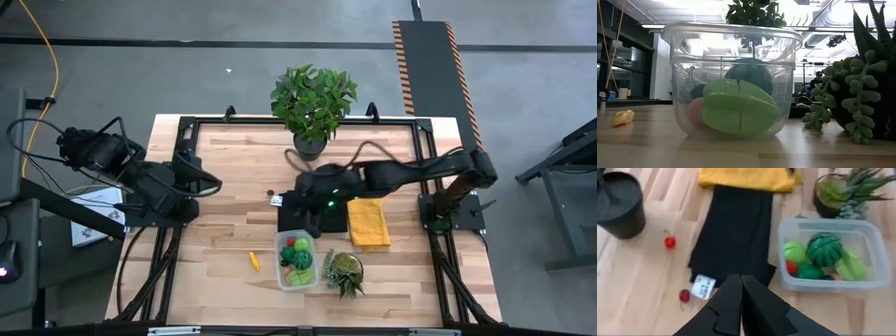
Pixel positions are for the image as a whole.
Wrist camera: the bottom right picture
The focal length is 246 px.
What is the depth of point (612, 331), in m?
0.434
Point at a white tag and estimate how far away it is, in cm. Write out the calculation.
Location: (703, 287)
Opposite edges: (698, 298), (707, 276)
Apparent size = sqrt((707 - 698)^2 + (298 - 276)^2) = 24 px
Physical size: about 4.4 cm
Distance = focal length * physical size / apparent size = 246 * 4.4 / 24 = 45.1 cm
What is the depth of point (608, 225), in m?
0.461
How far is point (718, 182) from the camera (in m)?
0.579
